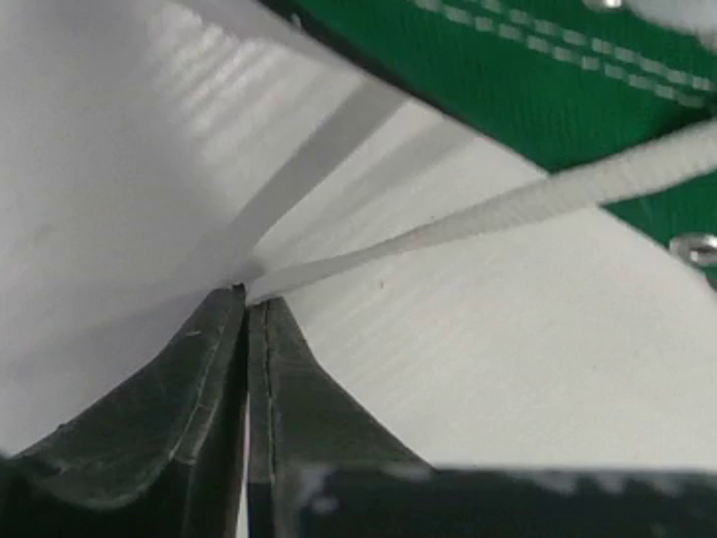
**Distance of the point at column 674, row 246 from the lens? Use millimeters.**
It's roughly 132 millimeters from the lens.

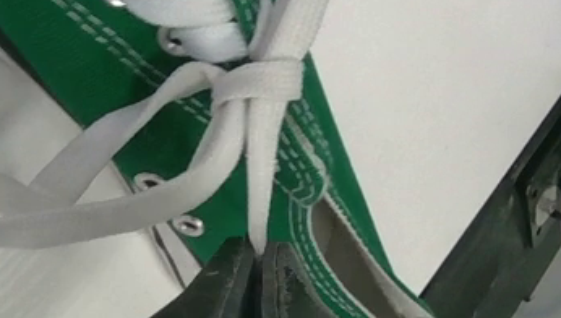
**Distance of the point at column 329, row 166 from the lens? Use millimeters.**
It's roughly 195 millimeters from the lens.

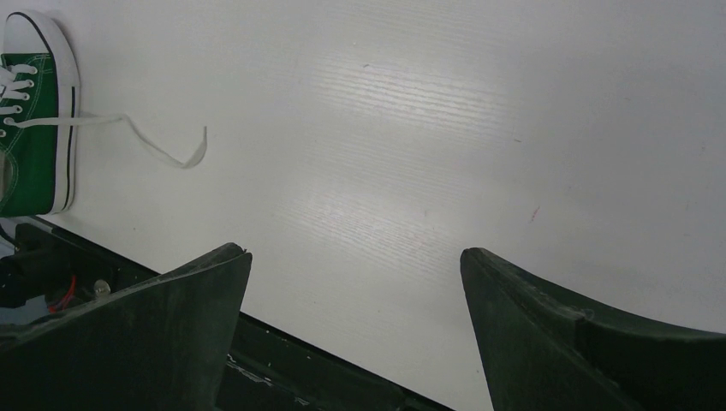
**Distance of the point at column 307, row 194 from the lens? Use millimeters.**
It's roughly 393 millimeters from the lens.

